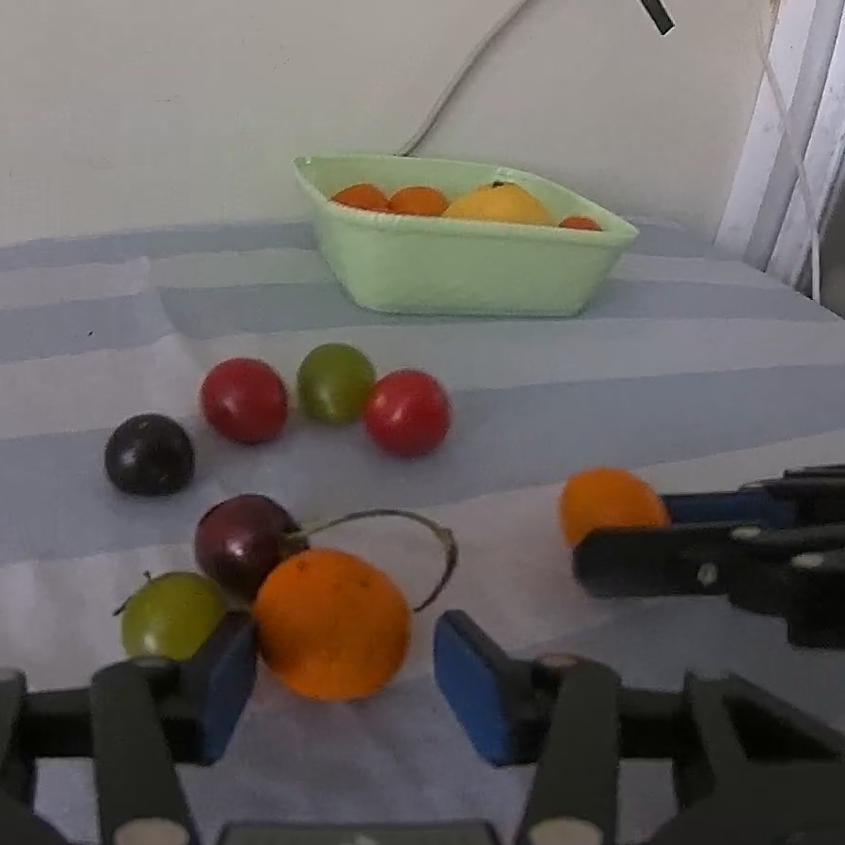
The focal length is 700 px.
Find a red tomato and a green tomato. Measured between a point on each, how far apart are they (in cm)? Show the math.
Red tomato: pixel (406, 416), depth ≈ 23.0 cm
Green tomato: pixel (338, 377), depth ≈ 24.3 cm
Offset across the image ≈ 2.7 cm
Depth offset = 24.3 - 23.0 = 1.3 cm
Straight-line distance = √(offset across the image² + depth offset²) = √(2.7² + 1.3²) = 3.0 cm
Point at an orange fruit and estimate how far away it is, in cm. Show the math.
Location: (332, 619)
Edges: (263, 581), (396, 670)
Size in pixels = √((396 - 263)² + (670 - 581)²) = 160 px
Actual size ≈ 3.4 cm
Distance = focal length · actual size / size in pixels = 700 · 3.4 / 160 = 14.9 cm
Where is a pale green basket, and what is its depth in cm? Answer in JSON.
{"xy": [395, 263], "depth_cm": 31.5}
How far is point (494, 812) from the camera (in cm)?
14.5
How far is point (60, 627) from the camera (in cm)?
17.0
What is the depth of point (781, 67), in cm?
50.7
